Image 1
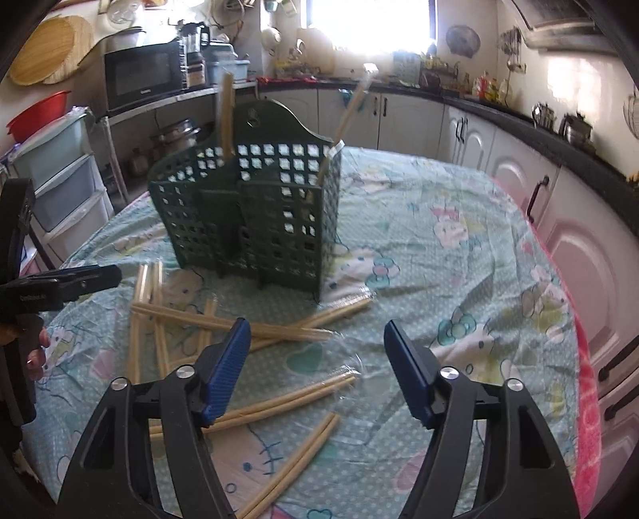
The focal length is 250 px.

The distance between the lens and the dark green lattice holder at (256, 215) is 18 cm.
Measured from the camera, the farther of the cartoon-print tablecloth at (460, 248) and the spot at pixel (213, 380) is the cartoon-print tablecloth at (460, 248).
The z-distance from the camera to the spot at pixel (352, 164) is 46 cm.
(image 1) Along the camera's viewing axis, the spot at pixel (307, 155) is 21 cm out.
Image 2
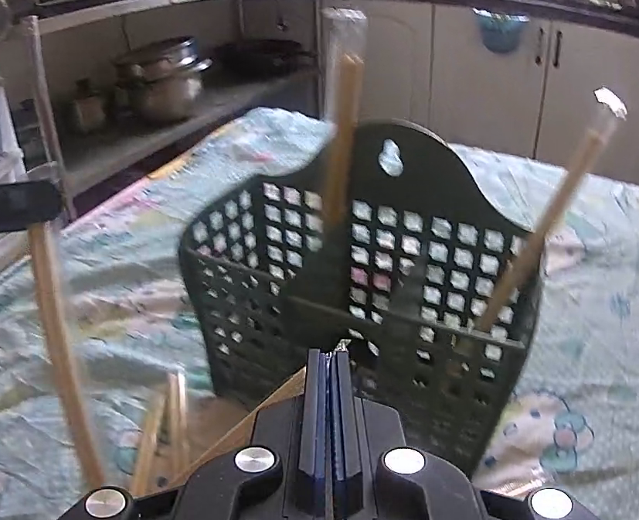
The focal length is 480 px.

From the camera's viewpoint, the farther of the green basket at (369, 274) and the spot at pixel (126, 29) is the spot at pixel (126, 29).
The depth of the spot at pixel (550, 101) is 142 cm.
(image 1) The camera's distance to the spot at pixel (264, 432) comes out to 13 cm.
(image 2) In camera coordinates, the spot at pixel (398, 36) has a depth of 155 cm.
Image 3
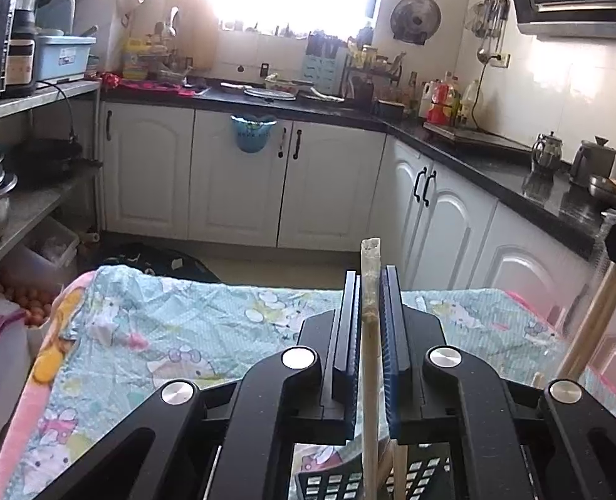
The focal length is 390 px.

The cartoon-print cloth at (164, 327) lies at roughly 50 cm from the camera.
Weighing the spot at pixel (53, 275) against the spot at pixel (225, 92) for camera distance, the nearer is the spot at pixel (53, 275).
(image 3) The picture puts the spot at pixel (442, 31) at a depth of 188 cm.
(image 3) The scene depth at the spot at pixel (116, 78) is 136 cm.
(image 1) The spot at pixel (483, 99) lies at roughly 74 cm from the camera.
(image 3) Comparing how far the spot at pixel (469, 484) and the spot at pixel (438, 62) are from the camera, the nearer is the spot at pixel (469, 484).
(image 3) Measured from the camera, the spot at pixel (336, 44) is 188 cm away.
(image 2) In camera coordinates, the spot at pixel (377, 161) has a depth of 24 cm.
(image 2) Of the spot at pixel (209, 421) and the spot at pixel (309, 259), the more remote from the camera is the spot at pixel (209, 421).
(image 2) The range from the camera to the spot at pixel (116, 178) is 111 cm.
